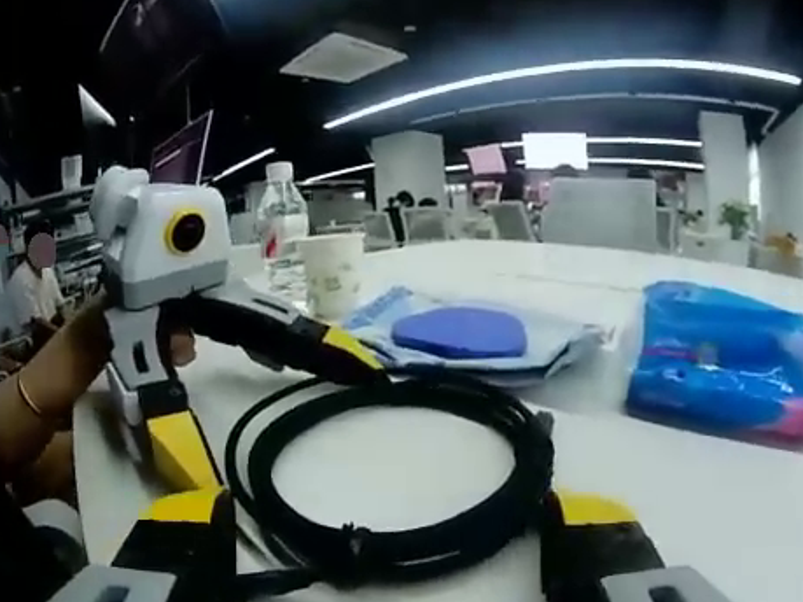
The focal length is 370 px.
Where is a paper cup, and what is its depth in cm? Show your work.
Position in the image: (335, 277)
Edges: (305, 280), (359, 274)
Size in pixels = √((359 - 305)² + (280 - 274)²) = 54 px
True size ≈ 5.4 cm
Distance from the camera = focal length × true size / size in pixels = 370 × 5.4 / 54 = 37.0 cm
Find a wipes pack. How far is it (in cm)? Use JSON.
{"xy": [462, 329], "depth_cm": 26.8}
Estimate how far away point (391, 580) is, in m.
0.10
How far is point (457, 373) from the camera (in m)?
0.21
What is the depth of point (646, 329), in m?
0.17
